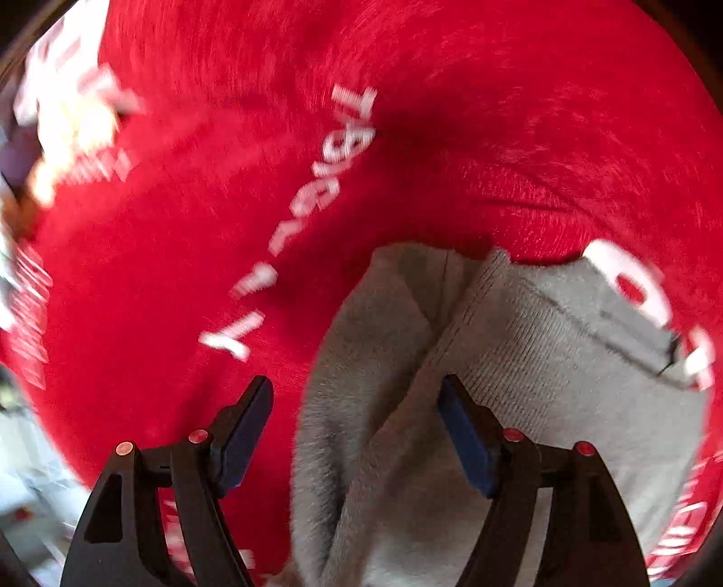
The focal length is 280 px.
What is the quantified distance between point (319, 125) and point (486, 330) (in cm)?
16.4

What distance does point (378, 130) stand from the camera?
15.4 centimetres

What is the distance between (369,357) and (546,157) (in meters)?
0.138

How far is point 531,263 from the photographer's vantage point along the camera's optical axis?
11.9 cm

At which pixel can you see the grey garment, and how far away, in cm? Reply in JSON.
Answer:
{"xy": [520, 361], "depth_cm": 10.2}

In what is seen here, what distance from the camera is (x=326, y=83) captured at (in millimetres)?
133

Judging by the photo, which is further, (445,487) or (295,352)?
(295,352)

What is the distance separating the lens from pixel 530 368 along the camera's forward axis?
0.332 feet

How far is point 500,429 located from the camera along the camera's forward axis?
0.070 meters

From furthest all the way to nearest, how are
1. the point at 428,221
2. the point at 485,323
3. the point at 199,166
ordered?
the point at 199,166 → the point at 428,221 → the point at 485,323

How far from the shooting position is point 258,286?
143 millimetres

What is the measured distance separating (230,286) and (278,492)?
0.119 m

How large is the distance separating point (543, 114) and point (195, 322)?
0.211 metres

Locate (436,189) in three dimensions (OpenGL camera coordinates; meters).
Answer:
(0.043, 0.062, -0.132)

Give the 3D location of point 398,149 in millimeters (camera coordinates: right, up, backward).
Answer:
(25, 94, -144)

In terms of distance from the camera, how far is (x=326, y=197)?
0.146 m

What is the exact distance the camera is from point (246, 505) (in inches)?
4.91

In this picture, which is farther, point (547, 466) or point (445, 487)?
point (445, 487)

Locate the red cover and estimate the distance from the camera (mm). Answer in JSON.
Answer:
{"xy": [226, 180], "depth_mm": 153}
